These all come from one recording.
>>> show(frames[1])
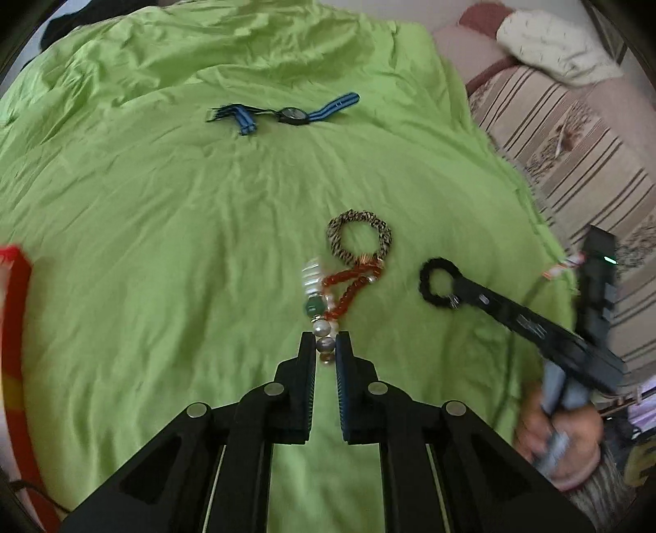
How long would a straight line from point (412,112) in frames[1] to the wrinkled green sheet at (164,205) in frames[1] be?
Somewhere around 0.385 metres.
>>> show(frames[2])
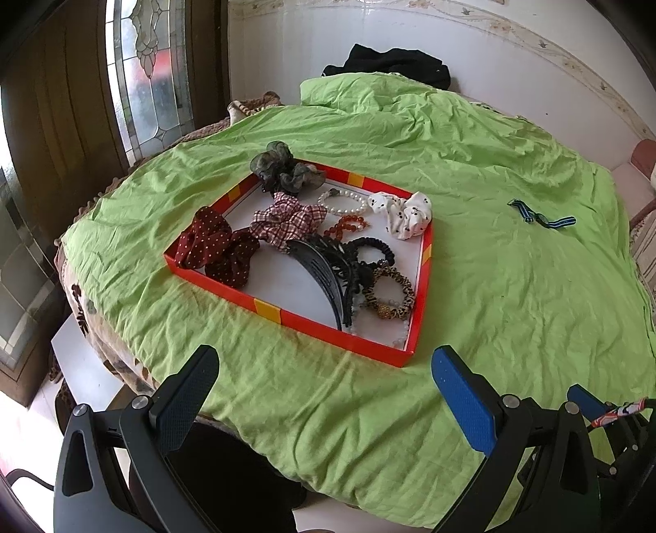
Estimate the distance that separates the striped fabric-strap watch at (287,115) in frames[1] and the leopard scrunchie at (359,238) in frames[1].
My estimate is 0.225 metres.
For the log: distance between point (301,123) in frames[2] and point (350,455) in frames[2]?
About 0.653 metres.
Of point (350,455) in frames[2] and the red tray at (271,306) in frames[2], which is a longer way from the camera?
I think the red tray at (271,306) in frames[2].
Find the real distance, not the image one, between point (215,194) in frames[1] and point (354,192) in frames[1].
Roughly 0.141 metres in a straight line.
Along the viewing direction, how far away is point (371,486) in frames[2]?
Estimated at 0.143 metres.
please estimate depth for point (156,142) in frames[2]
Its depth is about 0.756 metres.
